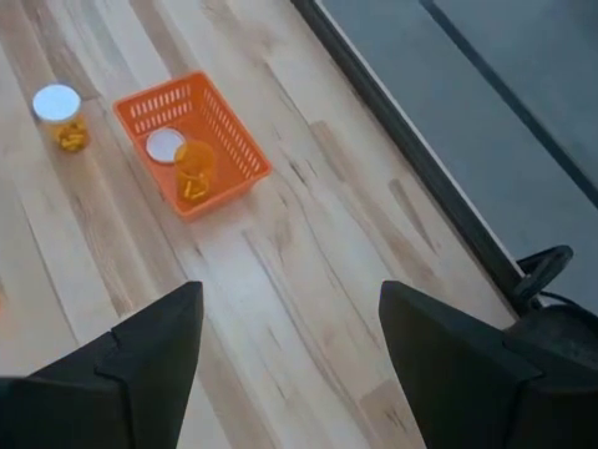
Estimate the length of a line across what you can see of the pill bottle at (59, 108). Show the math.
Physical span ~ 7.3 cm
Edge pixels: (45, 88), (85, 146)
Span in pixels = sqrt((85 - 45)**2 + (146 - 88)**2) = 70 px
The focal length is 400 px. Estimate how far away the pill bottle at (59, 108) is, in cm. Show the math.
Depth = focal length * physical span / span in pixels = 400 * 7.3 / 70 = 41.7 cm
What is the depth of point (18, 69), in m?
0.493
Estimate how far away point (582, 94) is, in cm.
188.6
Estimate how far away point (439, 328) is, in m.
0.076
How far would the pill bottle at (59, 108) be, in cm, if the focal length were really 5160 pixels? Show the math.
Depth = focal length * physical span / span in pixels = 5160 * 7.3 / 70 = 538.1 cm
